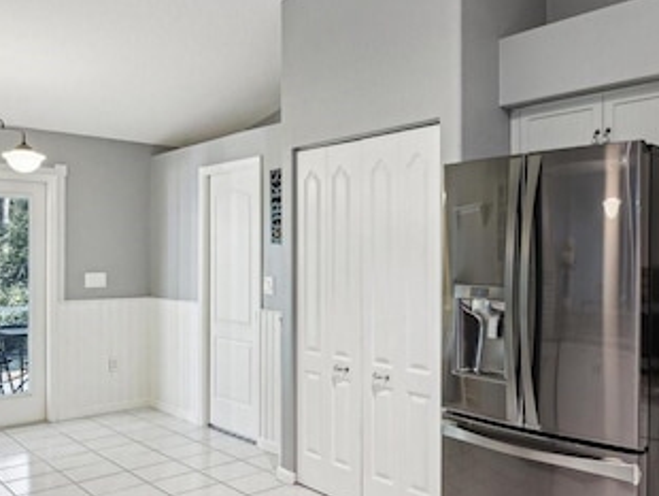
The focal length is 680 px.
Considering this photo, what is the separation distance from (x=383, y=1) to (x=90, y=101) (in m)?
2.97

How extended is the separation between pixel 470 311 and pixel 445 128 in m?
0.87

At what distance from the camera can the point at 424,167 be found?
3.25m

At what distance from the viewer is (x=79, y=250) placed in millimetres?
6298

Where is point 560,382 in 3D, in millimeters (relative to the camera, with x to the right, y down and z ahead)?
(857, 495, 2414)

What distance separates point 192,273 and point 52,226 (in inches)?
49.4

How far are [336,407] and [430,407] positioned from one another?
73 cm

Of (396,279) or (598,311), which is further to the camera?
(396,279)

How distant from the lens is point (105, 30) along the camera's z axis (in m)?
4.52

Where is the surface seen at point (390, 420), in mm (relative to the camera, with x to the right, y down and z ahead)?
(322, 875, 3442)

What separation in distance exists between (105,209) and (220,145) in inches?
57.0

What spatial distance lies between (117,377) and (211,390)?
3.77 feet

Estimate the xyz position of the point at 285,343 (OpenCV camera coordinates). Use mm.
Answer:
(-238, 573, 4147)

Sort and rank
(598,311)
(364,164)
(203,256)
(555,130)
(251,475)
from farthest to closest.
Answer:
(203,256) > (251,475) > (364,164) > (555,130) > (598,311)

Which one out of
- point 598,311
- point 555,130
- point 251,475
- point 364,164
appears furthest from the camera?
point 251,475

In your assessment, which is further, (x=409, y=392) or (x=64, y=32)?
(x=64, y=32)

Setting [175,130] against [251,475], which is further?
[175,130]

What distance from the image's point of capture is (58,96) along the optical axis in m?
5.46

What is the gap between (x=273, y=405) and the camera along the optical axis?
497 centimetres

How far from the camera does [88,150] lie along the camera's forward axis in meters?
6.33

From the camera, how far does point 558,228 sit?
7.91 ft

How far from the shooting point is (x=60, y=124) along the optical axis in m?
5.99

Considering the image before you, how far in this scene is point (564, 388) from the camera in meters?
2.40
